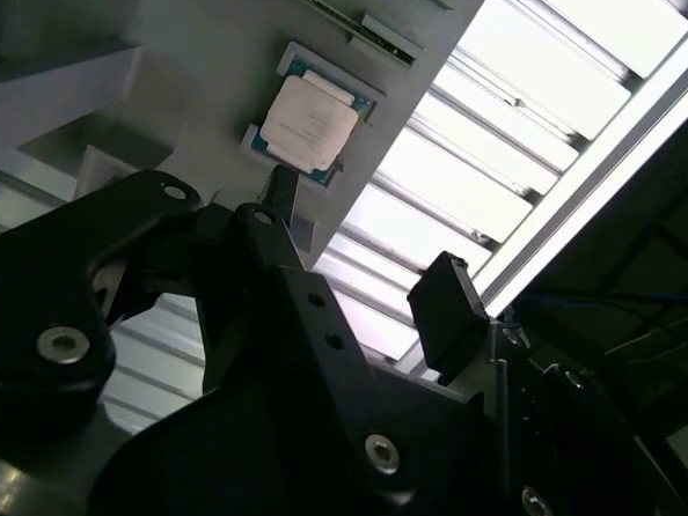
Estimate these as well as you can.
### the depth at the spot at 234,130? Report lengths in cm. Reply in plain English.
Roughly 25.8 cm.

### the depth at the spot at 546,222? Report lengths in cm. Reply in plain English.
Roughly 29.5 cm.

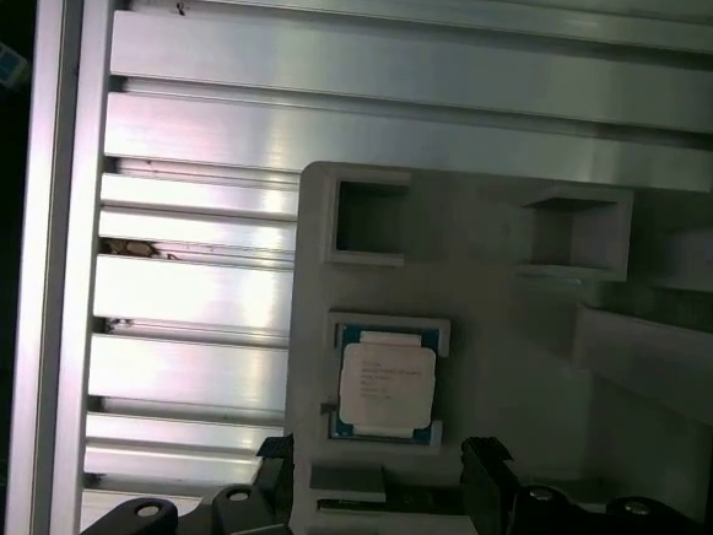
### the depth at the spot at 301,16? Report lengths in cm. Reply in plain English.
Roughly 23.6 cm.

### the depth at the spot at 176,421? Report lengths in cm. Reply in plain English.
Roughly 24.3 cm.

